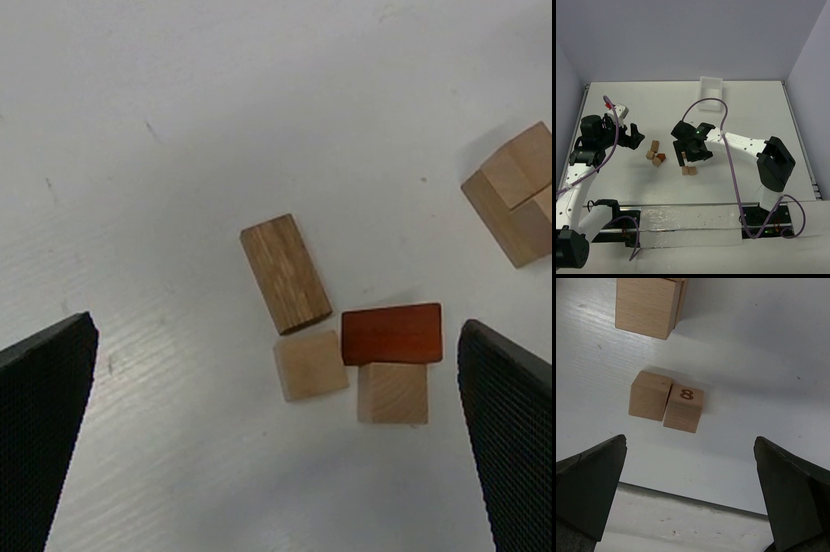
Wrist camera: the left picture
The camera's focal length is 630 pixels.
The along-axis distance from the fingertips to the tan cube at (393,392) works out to 6.5 centimetres.
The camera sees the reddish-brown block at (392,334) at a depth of 32.5 centimetres.
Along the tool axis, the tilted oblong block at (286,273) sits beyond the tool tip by 12.3 centimetres.
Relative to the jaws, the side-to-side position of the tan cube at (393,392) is 5.3 centimetres to the right.
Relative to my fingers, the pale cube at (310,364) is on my right.
